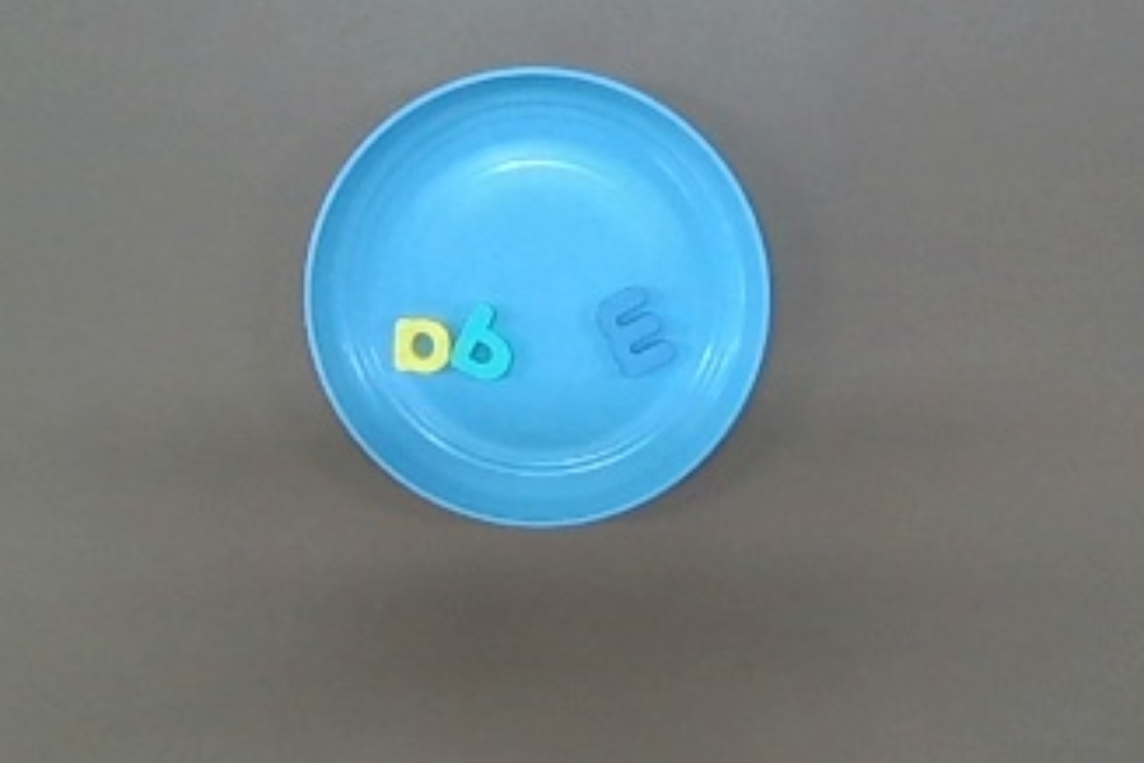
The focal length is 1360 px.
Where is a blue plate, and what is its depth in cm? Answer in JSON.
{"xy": [537, 253], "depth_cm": 59.2}
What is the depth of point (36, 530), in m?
0.618
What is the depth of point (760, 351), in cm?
57.8
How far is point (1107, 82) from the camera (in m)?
0.587
